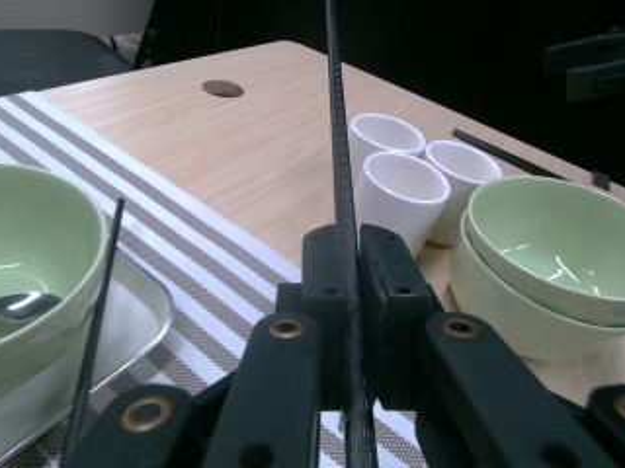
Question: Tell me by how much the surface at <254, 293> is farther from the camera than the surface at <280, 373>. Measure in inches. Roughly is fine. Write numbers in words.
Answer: nine inches

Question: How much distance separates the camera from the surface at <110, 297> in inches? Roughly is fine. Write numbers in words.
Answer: ten inches

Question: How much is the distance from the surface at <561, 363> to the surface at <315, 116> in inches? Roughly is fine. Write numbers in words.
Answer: fourteen inches

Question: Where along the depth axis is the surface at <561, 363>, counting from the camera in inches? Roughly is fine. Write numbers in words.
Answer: eleven inches

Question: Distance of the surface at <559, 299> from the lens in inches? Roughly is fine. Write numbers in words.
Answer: nine inches

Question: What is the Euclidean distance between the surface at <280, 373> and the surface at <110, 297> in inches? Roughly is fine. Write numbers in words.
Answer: nine inches

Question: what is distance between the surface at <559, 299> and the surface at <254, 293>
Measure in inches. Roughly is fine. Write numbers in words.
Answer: seven inches

